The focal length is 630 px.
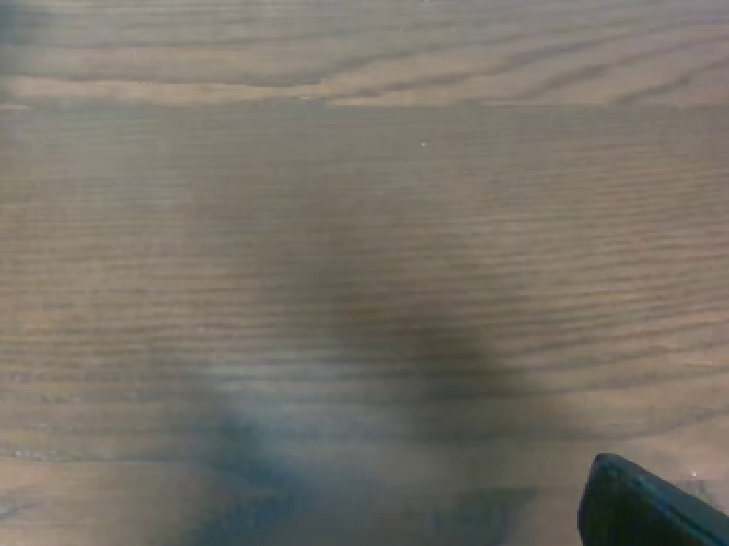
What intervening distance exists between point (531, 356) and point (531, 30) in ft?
0.666

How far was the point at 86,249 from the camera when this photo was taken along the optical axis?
23.4 centimetres

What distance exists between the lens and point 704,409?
23.7cm

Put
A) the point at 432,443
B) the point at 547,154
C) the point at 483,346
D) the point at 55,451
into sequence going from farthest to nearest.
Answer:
the point at 547,154, the point at 483,346, the point at 432,443, the point at 55,451

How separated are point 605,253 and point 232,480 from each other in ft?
0.571

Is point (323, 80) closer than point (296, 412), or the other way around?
point (296, 412)

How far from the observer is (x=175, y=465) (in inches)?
7.65

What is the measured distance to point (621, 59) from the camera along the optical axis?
351 millimetres

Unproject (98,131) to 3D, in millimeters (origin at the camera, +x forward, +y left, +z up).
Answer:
(271, 120, 64)

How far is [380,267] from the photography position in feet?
0.821

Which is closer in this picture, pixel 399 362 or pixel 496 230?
pixel 399 362

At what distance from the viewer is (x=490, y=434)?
21.8 centimetres

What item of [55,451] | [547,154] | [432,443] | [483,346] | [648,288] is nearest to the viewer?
[55,451]

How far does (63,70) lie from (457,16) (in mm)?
212

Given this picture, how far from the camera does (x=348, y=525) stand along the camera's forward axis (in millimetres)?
194

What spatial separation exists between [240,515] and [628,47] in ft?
1.028

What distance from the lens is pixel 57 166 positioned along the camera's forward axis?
255 millimetres

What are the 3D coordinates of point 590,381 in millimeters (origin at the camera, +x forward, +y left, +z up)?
(236, -78, -38)

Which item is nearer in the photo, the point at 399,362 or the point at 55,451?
the point at 55,451

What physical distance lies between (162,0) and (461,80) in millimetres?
167

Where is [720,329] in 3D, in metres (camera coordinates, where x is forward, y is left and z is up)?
(0.258, -0.132, -0.021)

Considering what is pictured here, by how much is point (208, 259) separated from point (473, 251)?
0.346 feet

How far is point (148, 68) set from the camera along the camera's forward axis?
298 mm
